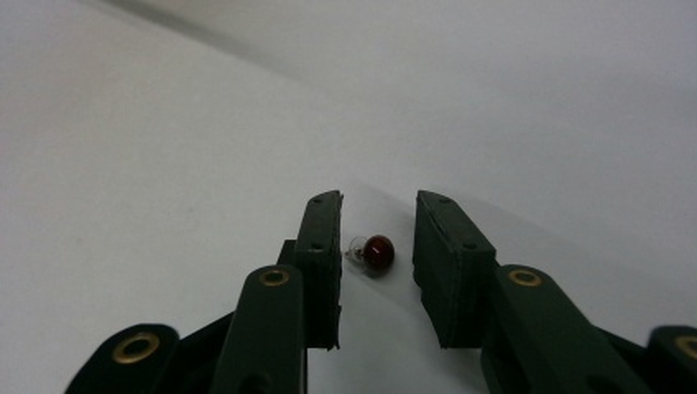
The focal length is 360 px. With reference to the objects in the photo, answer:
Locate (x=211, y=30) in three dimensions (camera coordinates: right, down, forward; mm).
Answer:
(-70, -85, 181)

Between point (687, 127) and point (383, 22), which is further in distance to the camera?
point (383, 22)

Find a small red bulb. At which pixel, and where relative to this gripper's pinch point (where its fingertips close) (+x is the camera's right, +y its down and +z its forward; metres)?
(378,251), offset (0.000, 0.010, -0.008)

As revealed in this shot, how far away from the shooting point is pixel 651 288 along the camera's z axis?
9.5 cm

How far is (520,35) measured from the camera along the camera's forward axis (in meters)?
0.141

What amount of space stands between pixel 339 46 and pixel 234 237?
0.094 metres

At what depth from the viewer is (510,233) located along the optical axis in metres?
0.108

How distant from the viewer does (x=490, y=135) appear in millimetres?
124

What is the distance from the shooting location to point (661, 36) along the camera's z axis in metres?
0.128

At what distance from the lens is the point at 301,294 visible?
0.204 ft

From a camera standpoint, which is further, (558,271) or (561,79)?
(561,79)

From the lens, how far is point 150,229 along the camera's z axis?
0.135 meters

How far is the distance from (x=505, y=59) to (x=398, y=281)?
95 mm

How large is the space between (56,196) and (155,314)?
7.9cm

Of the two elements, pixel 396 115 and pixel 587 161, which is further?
pixel 396 115

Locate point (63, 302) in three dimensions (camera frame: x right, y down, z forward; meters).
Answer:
(-0.103, 0.039, 0.128)

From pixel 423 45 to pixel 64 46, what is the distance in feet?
0.657

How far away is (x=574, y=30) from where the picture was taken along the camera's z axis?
0.450ft
